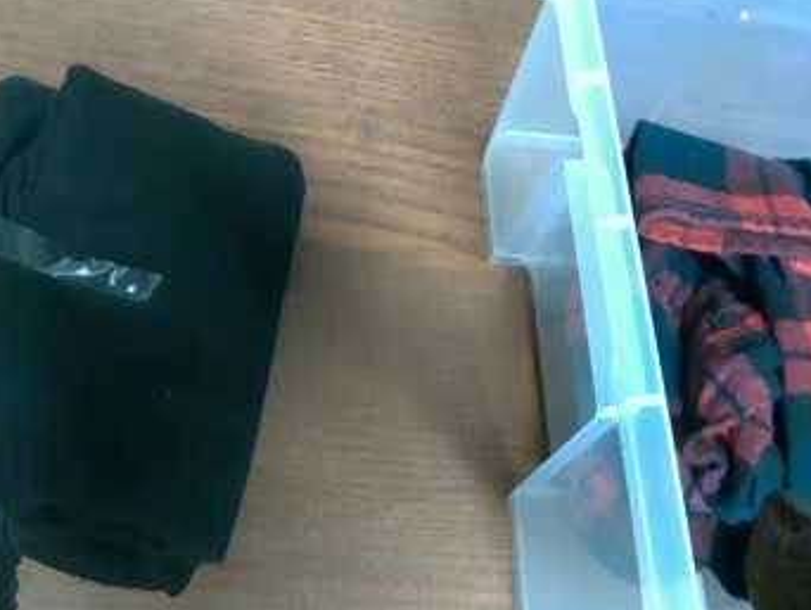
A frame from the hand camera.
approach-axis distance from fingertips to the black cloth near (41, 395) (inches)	5.1
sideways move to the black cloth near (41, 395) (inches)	left by 4.0
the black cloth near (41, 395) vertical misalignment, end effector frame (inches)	down by 2.9
